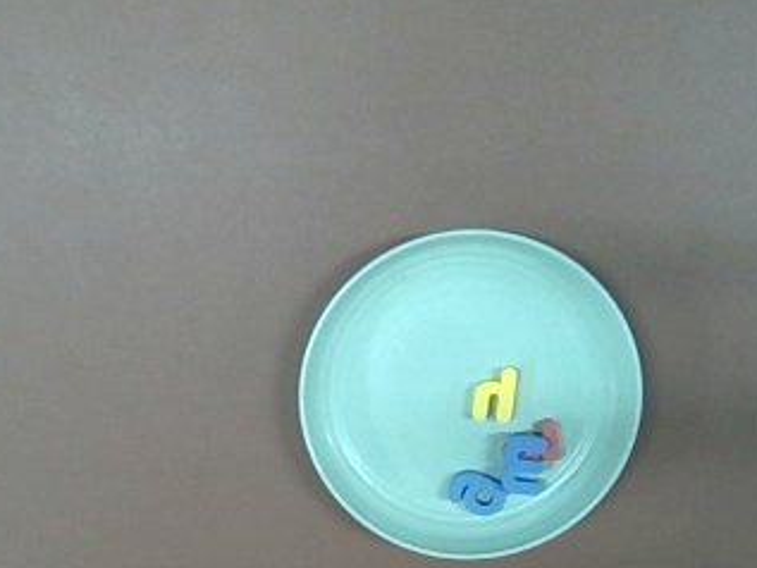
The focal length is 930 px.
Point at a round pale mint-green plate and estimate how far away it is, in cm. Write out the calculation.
Position in the image: (457, 306)
Endpoints: (299, 393), (641, 393)
Apparent size = 641 - 299 = 342 px
Real size ≈ 19.9 cm
Distance = focal length × real size / apparent size = 930 × 19.9 / 342 = 54.1 cm
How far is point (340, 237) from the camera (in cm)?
56.0
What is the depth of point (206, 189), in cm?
56.2
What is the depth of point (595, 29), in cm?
52.0
